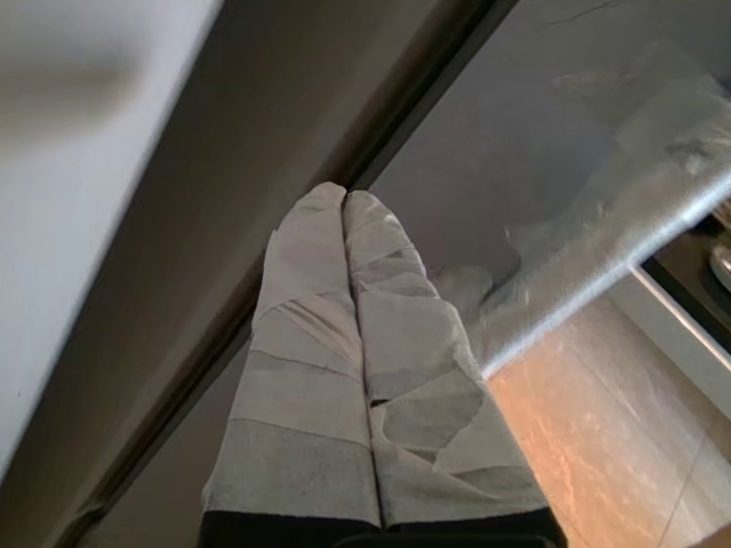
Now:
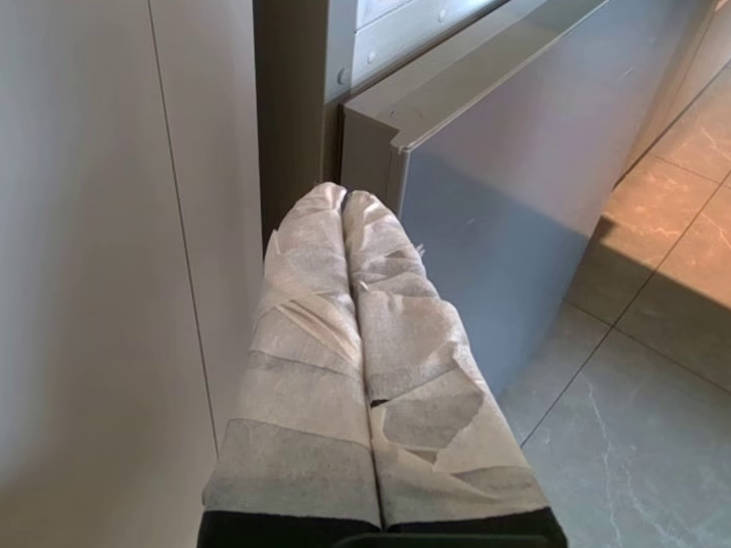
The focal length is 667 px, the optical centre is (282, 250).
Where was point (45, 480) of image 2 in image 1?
out of view
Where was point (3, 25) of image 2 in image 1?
out of view
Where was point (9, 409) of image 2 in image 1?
out of view
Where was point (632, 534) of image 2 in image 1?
out of view
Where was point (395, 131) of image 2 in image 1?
out of view
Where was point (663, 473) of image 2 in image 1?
out of view
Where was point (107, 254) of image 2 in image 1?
out of view
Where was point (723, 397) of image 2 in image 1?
out of view
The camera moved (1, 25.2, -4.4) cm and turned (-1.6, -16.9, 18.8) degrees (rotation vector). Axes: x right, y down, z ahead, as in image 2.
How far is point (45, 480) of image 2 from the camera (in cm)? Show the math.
Match in image 1: out of view, so can't triangulate
Estimated depth ≈ 40.7 cm
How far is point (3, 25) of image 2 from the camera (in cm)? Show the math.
Match in image 1: out of view, so can't triangulate
Estimated depth ≈ 22.7 cm
